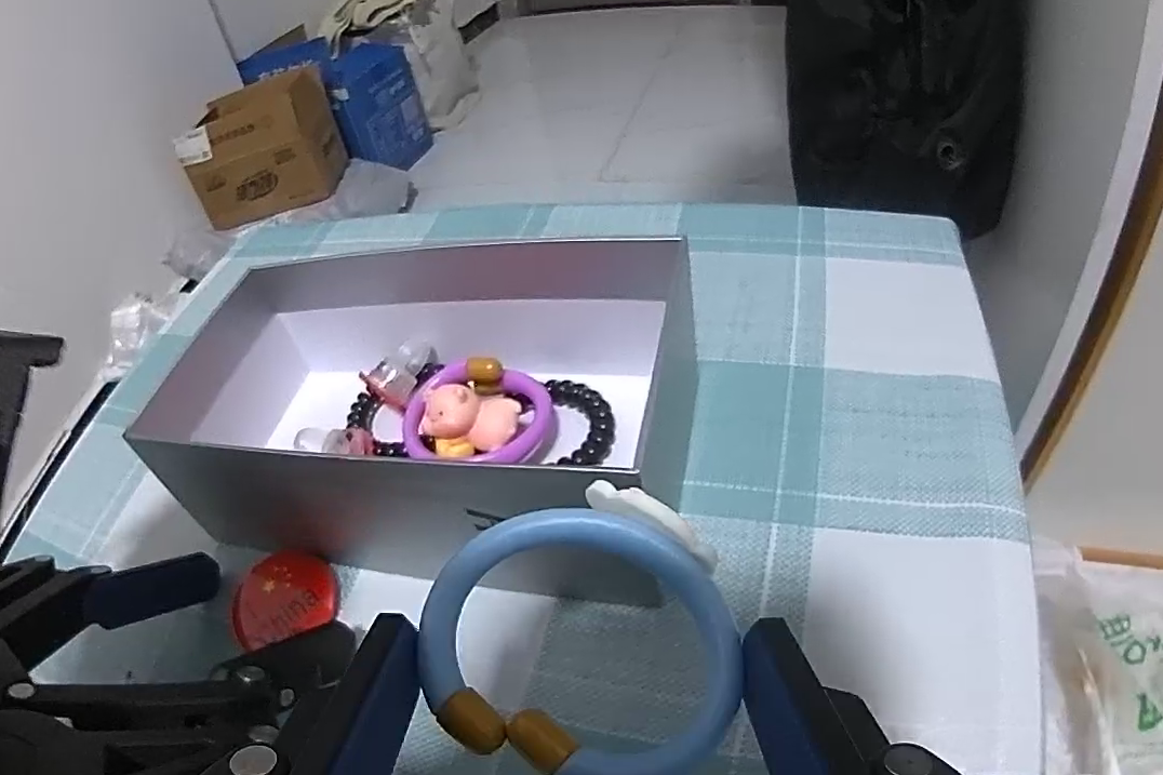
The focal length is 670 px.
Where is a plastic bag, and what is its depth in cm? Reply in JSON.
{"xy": [1130, 643], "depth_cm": 38.8}
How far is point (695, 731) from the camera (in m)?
0.109
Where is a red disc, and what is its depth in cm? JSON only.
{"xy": [289, 595], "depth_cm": 20.7}
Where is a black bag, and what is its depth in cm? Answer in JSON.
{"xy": [901, 14], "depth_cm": 30.6}
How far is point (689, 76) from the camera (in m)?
1.502
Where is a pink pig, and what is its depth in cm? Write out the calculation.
Position in the image: (469, 424)
Opposite edges: (424, 413), (517, 433)
Span in the image = sqrt((517 - 424)^2 + (433 - 413)^2) = 95 px
Actual span ≈ 3.2 cm
Depth = focal length * actual span / span in the image = 670 * 3.2 / 95 = 22.6 cm
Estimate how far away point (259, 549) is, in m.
0.229
